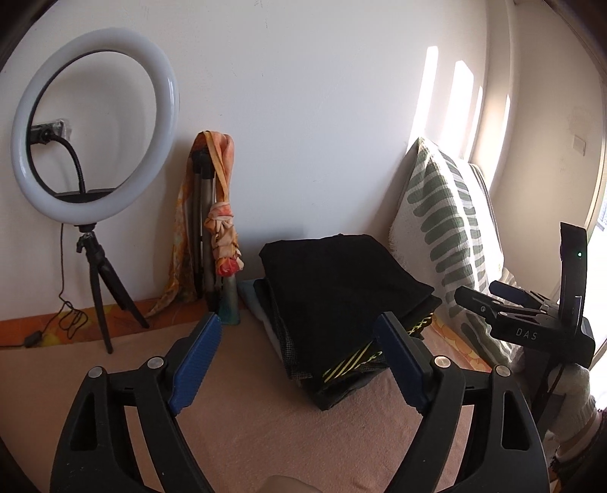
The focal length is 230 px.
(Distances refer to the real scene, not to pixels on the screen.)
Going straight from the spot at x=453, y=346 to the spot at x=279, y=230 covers 0.476m.
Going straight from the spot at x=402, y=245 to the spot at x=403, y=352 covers 0.581m.
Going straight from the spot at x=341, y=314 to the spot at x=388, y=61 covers 0.534m.
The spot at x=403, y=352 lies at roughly 0.078m from the camera.
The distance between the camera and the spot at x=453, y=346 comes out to 0.421m.
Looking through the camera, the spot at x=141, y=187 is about 0.220m away.
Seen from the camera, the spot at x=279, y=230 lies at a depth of 0.475m.
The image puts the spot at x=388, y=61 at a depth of 0.363m.
